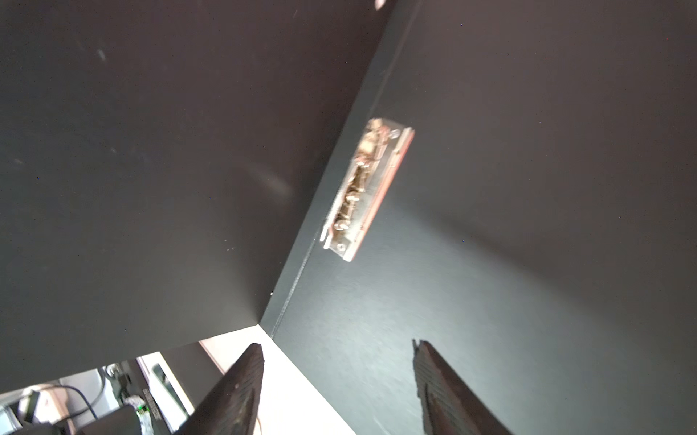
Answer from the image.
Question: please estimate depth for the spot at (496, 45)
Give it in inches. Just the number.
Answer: 5.6

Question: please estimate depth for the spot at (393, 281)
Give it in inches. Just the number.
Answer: 6.7

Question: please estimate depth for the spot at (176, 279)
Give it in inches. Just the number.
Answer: 5.6

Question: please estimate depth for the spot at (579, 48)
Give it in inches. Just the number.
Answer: 4.9

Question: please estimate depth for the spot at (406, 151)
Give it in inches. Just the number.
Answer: 6.5

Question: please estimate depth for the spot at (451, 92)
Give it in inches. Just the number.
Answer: 6.0

